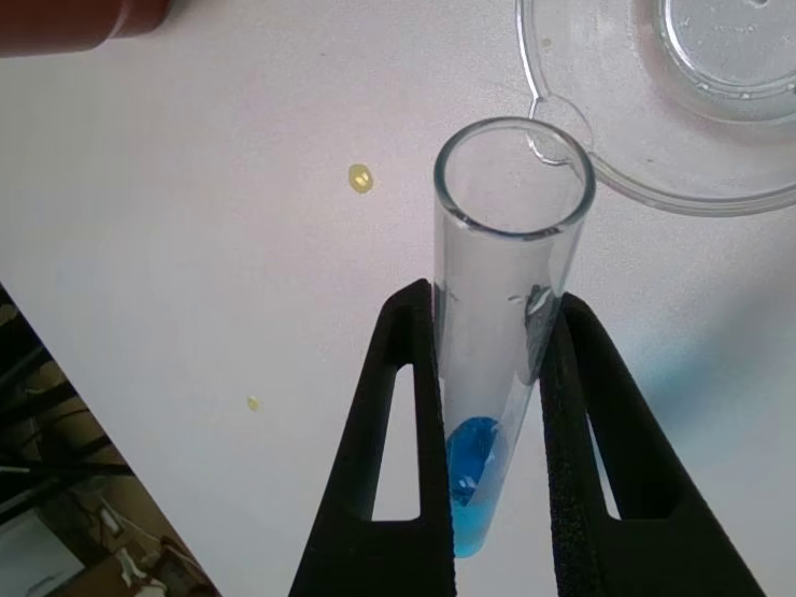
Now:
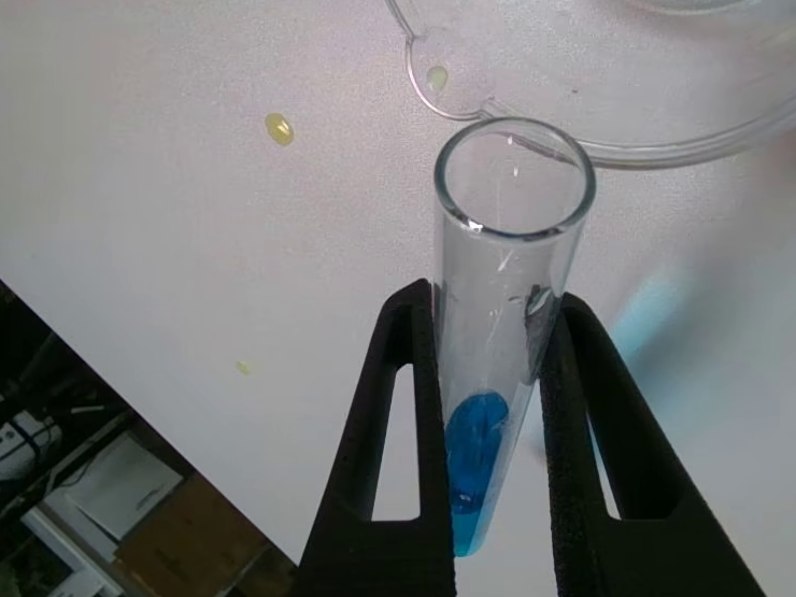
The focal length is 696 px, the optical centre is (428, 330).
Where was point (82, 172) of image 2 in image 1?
[144, 199]
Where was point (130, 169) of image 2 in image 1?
[198, 200]
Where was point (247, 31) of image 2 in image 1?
[355, 93]
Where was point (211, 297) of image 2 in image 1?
[242, 329]
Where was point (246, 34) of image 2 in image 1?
[353, 96]
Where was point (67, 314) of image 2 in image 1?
[72, 338]
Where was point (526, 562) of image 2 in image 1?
out of view
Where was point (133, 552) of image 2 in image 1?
out of view
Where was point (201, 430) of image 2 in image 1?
[184, 469]
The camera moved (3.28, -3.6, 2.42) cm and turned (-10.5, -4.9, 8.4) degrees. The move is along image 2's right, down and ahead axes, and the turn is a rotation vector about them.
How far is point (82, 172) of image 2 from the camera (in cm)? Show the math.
In image 1: (144, 199)
Lens distortion: small
Corrected for the turn = (144, 199) rotated by (10.5, 4.9, -8.4) degrees = (174, 108)
Disparity in x = 174 - 82 = 92 px
Pixels from centre = 174 - 428 = -254 px
Depth = (focal length * move right - pixels from centre * move ahead) / disparity = (696 * 3.28 - (-254) * 2.42) / 92 = (2282.88 - (-614.68)) / 92 = 2897.56 / 92 = 31.5 cm
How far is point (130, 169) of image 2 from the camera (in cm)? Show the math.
In image 1: (198, 200)
Lens distortion: small
Corrected for the turn = (198, 200) rotated by (10.5, 4.9, -8.4) degrees = (227, 100)
Disparity in x = 227 - 130 = 97 px
Pixels from centre = 227 - 428 = -201 px
Depth = (focal length * move right - pixels from centre * move ahead) / disparity = (696 * 3.28 - (-201) * 2.42) / 97 = (2282.88 - (-486.42)) / 97 = 2769.3 / 97 = 28.5 cm
